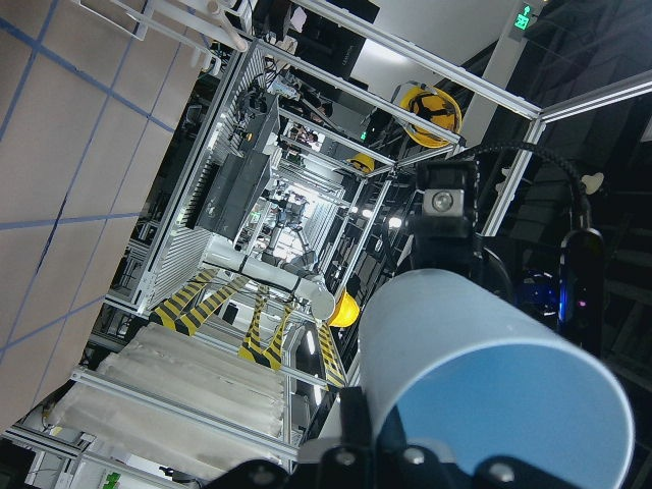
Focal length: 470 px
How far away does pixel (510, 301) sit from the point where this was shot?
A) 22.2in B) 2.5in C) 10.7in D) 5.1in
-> C) 10.7in
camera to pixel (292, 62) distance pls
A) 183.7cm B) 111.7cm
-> A) 183.7cm
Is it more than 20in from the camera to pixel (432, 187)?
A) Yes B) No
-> B) No
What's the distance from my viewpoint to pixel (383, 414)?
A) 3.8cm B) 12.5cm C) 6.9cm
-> B) 12.5cm
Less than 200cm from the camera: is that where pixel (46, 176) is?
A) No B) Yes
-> B) Yes
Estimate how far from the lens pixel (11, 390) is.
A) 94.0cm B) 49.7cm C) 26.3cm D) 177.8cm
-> A) 94.0cm
